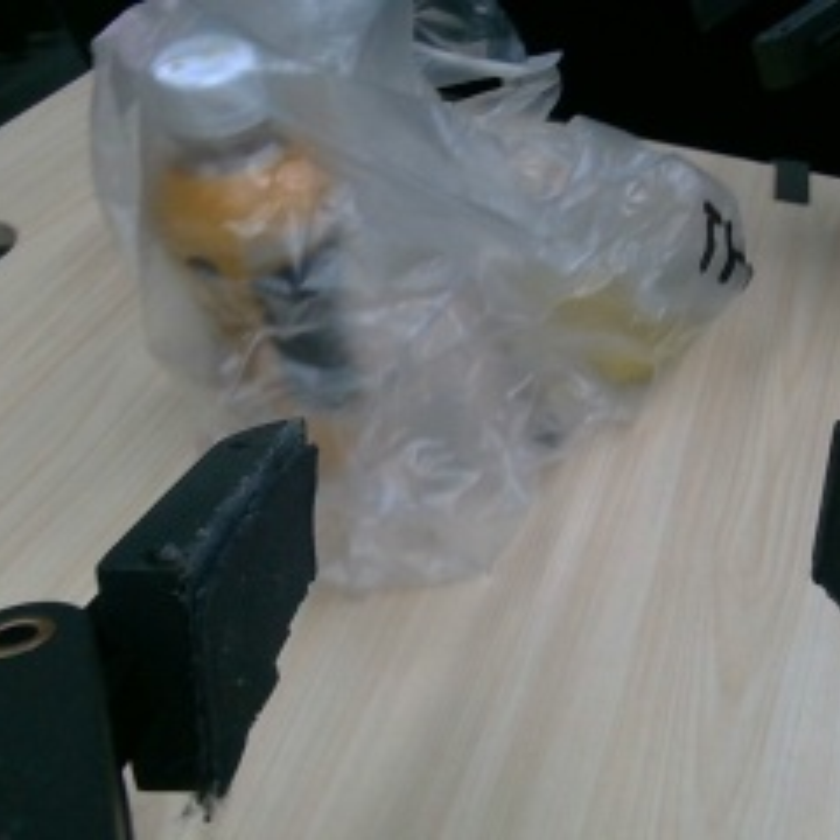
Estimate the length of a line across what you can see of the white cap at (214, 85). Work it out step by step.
Physical span ≈ 3.0 cm
Endpoints: (151, 94), (258, 79)
Apparent span = √((258 − 151)² + (94 − 79)²) = 108 px
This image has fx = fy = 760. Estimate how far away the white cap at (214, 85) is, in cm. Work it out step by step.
Distance = focal length × physical span ÷ apparent span = 760 × 3.0 ÷ 108 = 21.1 cm
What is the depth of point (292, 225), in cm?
23.5
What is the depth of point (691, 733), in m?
0.257
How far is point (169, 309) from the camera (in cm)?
26.1
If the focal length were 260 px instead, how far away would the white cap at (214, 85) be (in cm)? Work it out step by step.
Distance = focal length × physical span ÷ apparent span = 260 × 3.0 ÷ 108 = 7.2 cm
